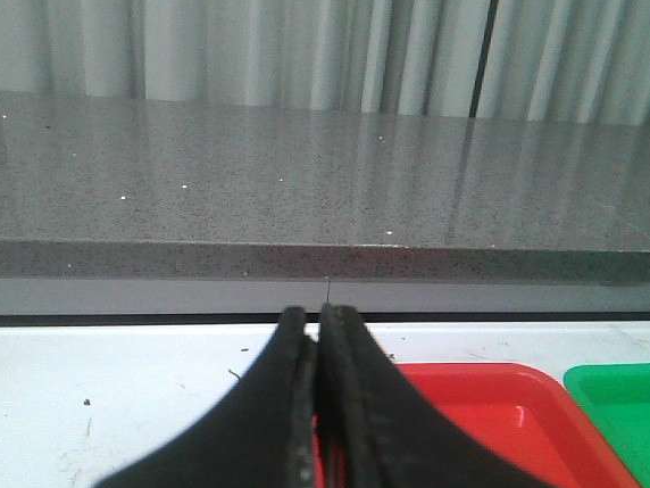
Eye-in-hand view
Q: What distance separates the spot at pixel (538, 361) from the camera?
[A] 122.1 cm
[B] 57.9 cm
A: [B]
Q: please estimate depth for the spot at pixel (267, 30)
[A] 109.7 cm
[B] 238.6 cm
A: [A]
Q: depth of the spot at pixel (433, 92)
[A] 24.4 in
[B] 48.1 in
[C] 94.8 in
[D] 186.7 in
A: [B]
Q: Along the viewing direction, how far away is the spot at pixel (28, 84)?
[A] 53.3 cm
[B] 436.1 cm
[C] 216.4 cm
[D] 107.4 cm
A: [D]
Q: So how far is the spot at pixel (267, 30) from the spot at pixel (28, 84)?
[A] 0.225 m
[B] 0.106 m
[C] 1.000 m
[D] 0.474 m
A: [D]
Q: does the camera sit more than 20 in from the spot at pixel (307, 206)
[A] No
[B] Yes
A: [B]
